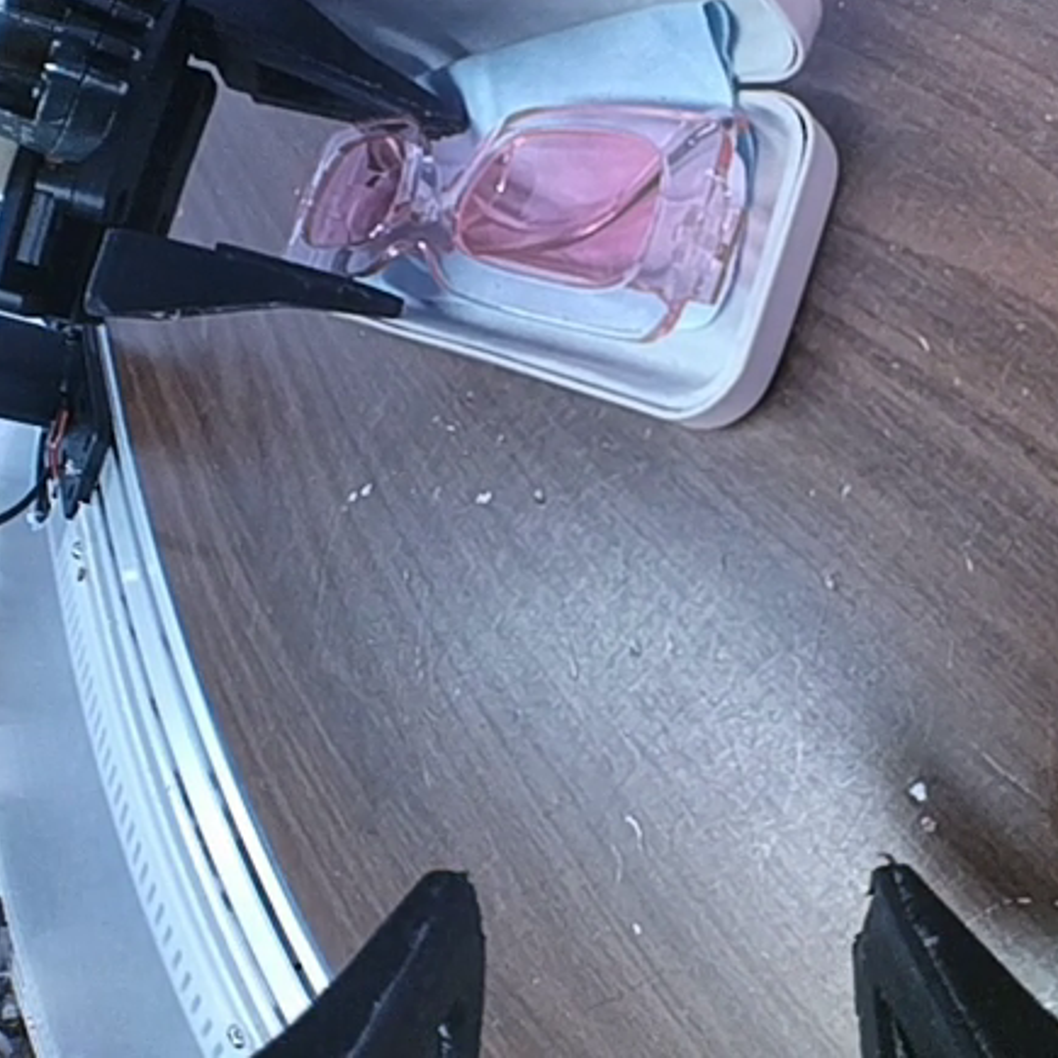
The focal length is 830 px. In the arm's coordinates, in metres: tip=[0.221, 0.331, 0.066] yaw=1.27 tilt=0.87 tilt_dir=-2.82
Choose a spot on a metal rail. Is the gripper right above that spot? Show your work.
Metal rail: at (130, 696)
Spot straight below the gripper: (841, 836)
Offset right in the image ~ -0.329 m
Offset up in the image ~ 0.013 m
Image right, in the arm's axes = (cos(yaw), sin(yaw)) = (cos(1.27), sin(1.27)) = (0.296, 0.955)
Image up, in the arm's axes = (-sin(yaw), cos(yaw)) = (-0.955, 0.296)
Move = offset right * image right + offset up * image up = -0.329 * (0.296, 0.955) + 0.013 * (-0.955, 0.296) = (-0.110, -0.310) m
Target = tip + move = (0.221, 0.331) + (-0.110, -0.310) = (0.111, 0.021) m
Distance to move = sqrt((-0.110)**2 + (-0.310)**2) = 0.329 m
Lined up (within 0.02 m)? 0.329 >= 0.02, so no
